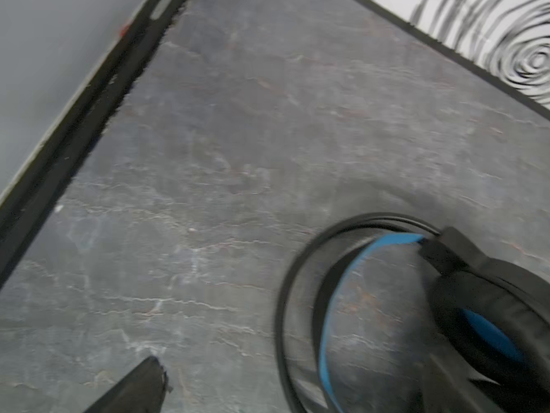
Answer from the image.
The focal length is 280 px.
> In the direction the fingers point, how far is the black headphones at pixel (513, 327) ahead of the jaws? Answer in inches.
3
> State the lateral offset of the black headphones at pixel (513, 327) with respect to the gripper tips. Answer in inches. Use signs: + is left.
-6
